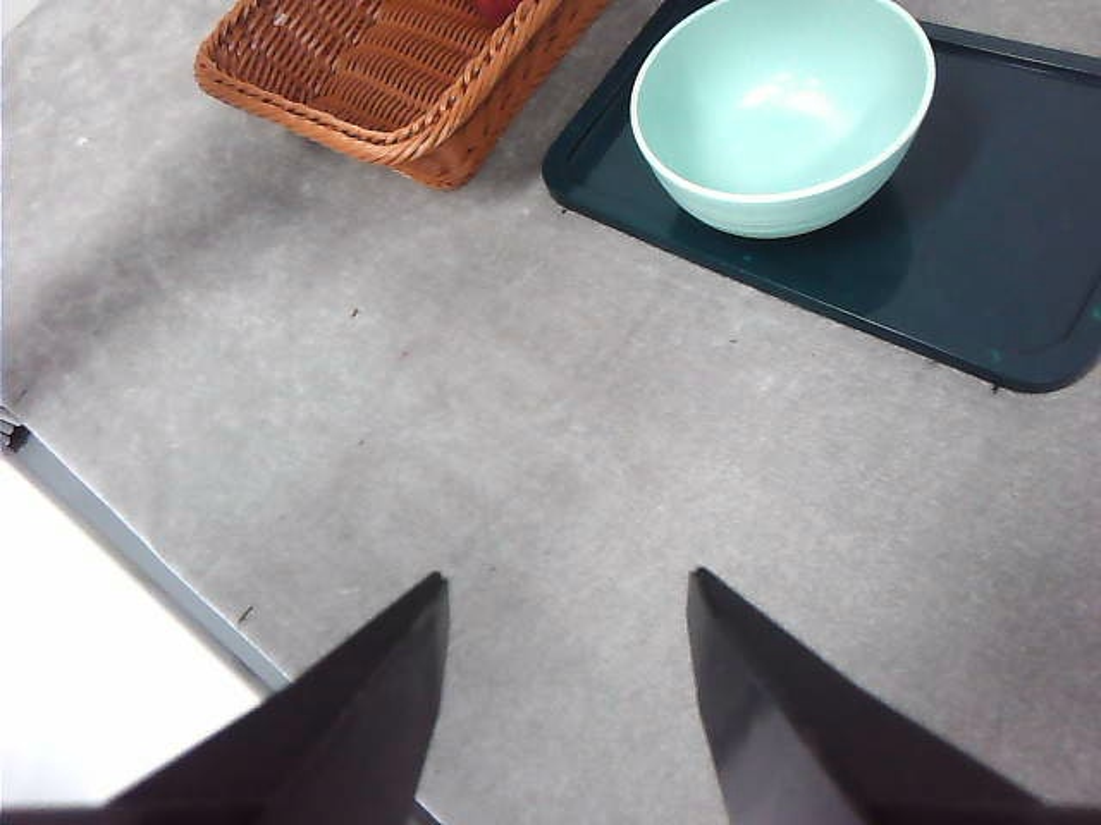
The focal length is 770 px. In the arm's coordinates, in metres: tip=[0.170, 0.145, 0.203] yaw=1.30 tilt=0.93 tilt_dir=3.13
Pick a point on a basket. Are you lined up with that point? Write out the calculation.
Basket: pixel (410, 86)
Where the gripper would land, going straight down: (727, 736)
Gap right in the image ≈ -0.148 m
Gap up in the image ≈ 0.355 m
Image right, in the arm's axes = (cos(yaw), sin(yaw)) = (cos(1.30), sin(1.30)) = (0.267, 0.964)
Image up, in the arm's axes = (-sin(yaw), cos(yaw)) = (-0.964, 0.267)
Move = gap right × image right + gap up × image up = -0.148 × (0.267, 0.964) + 0.355 × (-0.964, 0.267) = (-0.382, -0.048) m
Target = tip + move = (0.170, 0.145) + (-0.382, -0.048) = (-0.212, 0.097) m
Length of the move = √((-0.382)² + (-0.048)²) = 0.385 m
Lined up (within 0.02 m)? 0.385 ≥ 0.02, so no
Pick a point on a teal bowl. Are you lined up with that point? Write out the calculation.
Teal bowl: pixel (778, 110)
Where the gripper would land, going straight down: (727, 736)
Gap right in the image ≈ 0.052 m
Gap up in the image ≈ 0.273 m
Image right, in the arm's axes = (cos(yaw), sin(yaw)) = (cos(1.30), sin(1.30)) = (0.267, 0.964)
Image up, in the arm's axes = (-sin(yaw), cos(yaw)) = (-0.964, 0.267)
Move = gap right × image right + gap up × image up = 0.052 × (0.267, 0.964) + 0.273 × (-0.964, 0.267) = (-0.249, 0.123) m
Target = tip + move = (0.170, 0.145) + (-0.249, 0.123) = (-0.079, 0.268) m
Length of the move = √((-0.249)² + 0.123²) = 0.278 m
Lined up (within 0.02 m)? 0.278 ≥ 0.02, so no
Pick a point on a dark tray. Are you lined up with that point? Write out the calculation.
Dark tray: pixel (969, 265)
Where the gripper would land, going straight down: (727, 736)
Gap right in the image ≈ 0.116 m
Gap up in the image ≈ 0.177 m
Image right, in the arm's axes = (cos(yaw), sin(yaw)) = (cos(1.30), sin(1.30)) = (0.267, 0.964)
Image up, in the arm's axes = (-sin(yaw), cos(yaw)) = (-0.964, 0.267)
Move = gap right × image right + gap up × image up = 0.116 × (0.267, 0.964) + 0.177 × (-0.964, 0.267) = (-0.140, 0.159) m
Target = tip + move = (0.170, 0.145) + (-0.140, 0.159) = (0.030, 0.304) m
Length of the move = √((-0.140)² + 0.159²) = 0.212 m
Lined up (within 0.02 m)? 0.212 ≥ 0.02, so no
